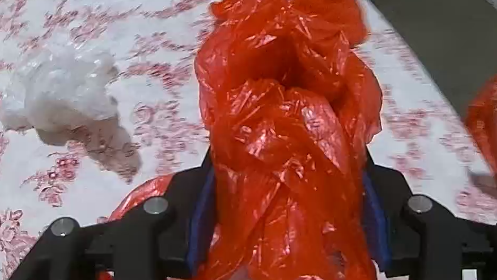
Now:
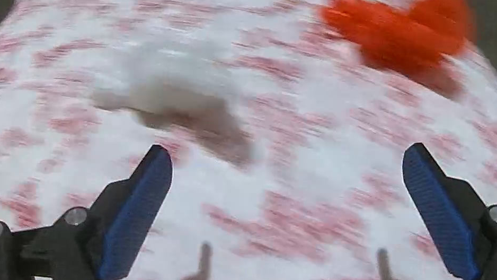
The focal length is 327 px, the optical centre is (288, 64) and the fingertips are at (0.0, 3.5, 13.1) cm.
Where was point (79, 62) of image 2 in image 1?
out of view
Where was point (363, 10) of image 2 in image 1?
[251, 4]
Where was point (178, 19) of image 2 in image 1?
[80, 31]
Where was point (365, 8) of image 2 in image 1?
[253, 1]
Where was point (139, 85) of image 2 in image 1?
[32, 106]
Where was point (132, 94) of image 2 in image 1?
[29, 114]
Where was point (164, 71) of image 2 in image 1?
[47, 91]
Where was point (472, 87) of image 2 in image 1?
[382, 75]
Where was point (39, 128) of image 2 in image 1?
out of view
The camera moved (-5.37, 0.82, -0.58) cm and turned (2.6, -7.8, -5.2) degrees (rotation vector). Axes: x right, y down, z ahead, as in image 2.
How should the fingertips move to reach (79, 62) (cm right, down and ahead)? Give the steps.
In image 1: out of view, so can't triangulate
Depth ≈ 24.4 cm
Right of the camera ≈ -18.4 cm
Down from the camera ≈ -0.2 cm
From the fingertips = (right, down, depth) - fingertips = (-18.4, -0.2, 24.4) - (0.0, 3.5, 13.1) = (-18.4, -3.7, 11.3) cm
If I closed now, would that point be between the fingertips? no
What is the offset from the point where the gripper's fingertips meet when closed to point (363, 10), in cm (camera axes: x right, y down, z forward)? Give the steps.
In image 1: (251, 4)
Lens distortion: small
With the camera's turn undone = (251, 4) rotated by (-2.6, 7.8, 5.2) degrees = (301, 18)
Shift in x = 301 - 363 = -62 px
Pixels from centre = 301 - 288 = 13 px
Depth = (focal length · move right - pixels from centre · move ahead) / shift = (327 · (-5.37) - 13 · (-0.58)) / (-62) = (-1755.99 - (-7.54)) / (-62) = -1748.45 / (-62) = 28.2 cm
Right of the camera ≈ 6.6 cm
Down from the camera ≈ -4.8 cm
From the fingertips = (right, down, depth) - fingertips = (6.6, -4.8, 28.2) - (0.0, 3.5, 13.1) = (6.6, -8.3, 15.1) cm
If I closed now, would that point be between the fingertips? no
